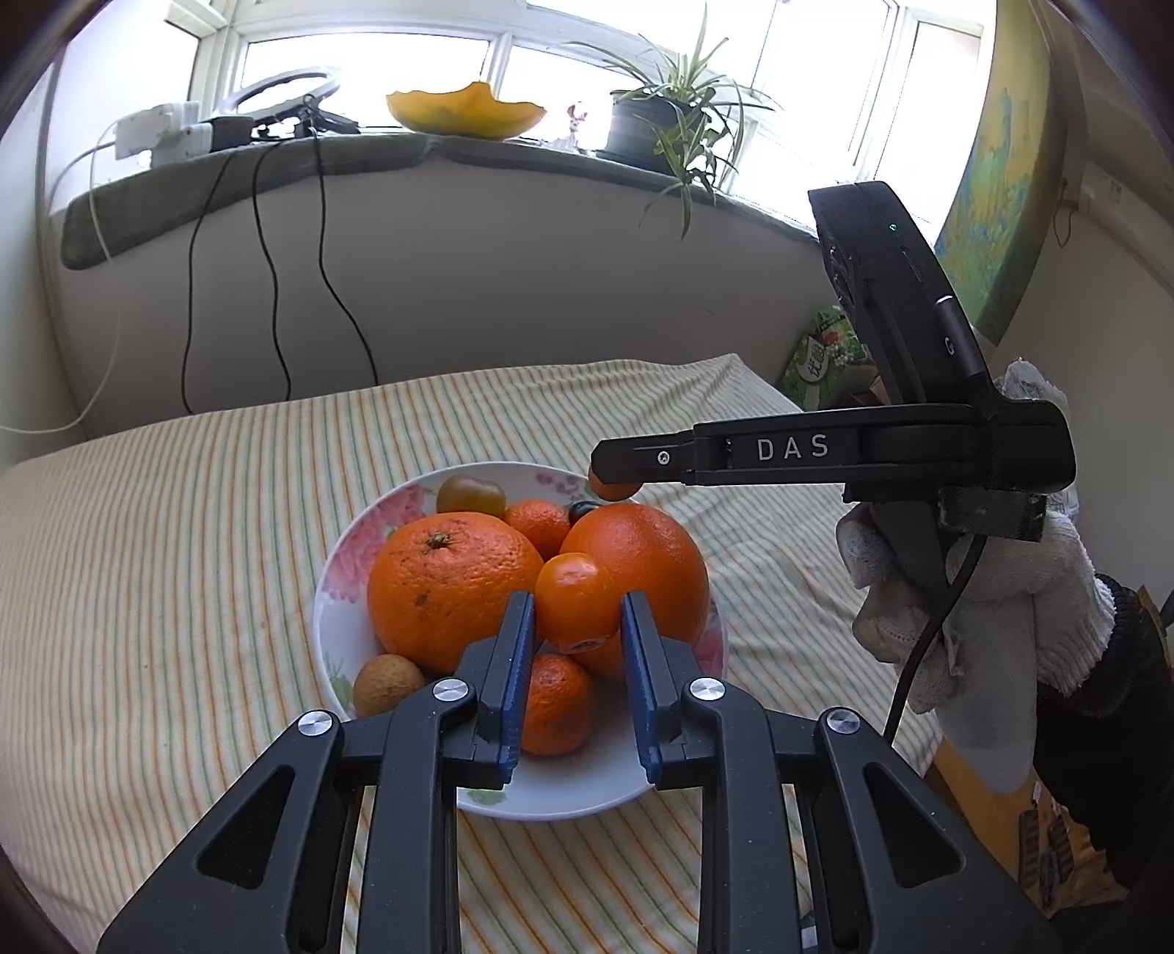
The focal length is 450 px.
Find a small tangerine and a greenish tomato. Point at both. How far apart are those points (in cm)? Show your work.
Small tangerine: pixel (575, 600), depth ~ 11.3 cm
Greenish tomato: pixel (468, 496), depth ~ 20.2 cm
Difference in the image plane ~ 5.5 cm
Depth difference = 20.2 - 11.3 = 8.9 cm
Distance = sqrt(difference in the image plane**2 + depth difference**2) = sqrt(5.5**2 + 8.9**2) = 10.5 cm
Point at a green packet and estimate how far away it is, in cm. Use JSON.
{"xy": [826, 359], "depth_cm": 73.7}
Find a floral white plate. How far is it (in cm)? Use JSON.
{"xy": [587, 798], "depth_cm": 12.6}
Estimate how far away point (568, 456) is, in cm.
31.0
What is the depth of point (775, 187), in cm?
134.9
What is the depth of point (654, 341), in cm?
63.7
